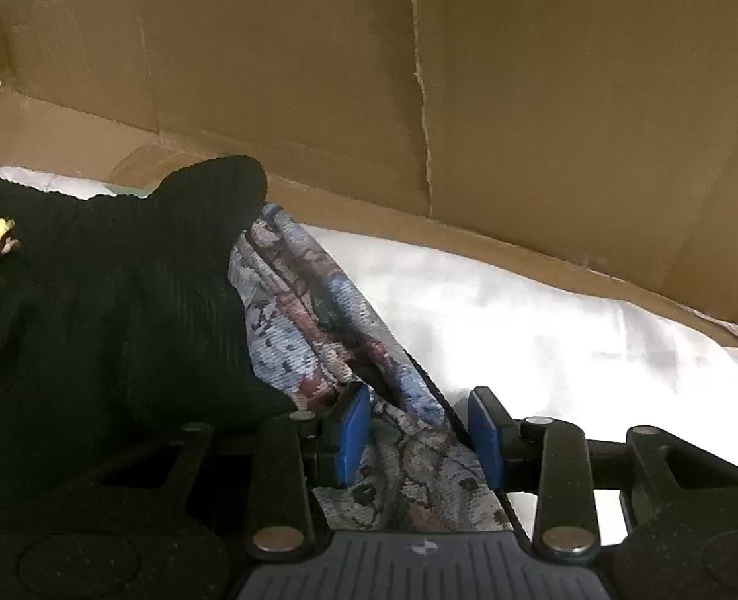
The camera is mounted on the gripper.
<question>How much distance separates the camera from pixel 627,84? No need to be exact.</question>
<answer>5in</answer>
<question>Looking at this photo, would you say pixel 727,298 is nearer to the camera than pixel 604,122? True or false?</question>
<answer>false</answer>
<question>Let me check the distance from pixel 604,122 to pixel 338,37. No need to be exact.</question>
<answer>5in</answer>
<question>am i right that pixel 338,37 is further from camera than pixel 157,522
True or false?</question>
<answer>true</answer>
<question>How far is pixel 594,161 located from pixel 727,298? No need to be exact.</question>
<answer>4in</answer>
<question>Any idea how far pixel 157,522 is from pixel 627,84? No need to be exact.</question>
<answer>7in</answer>
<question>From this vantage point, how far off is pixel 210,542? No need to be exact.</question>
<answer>2in</answer>
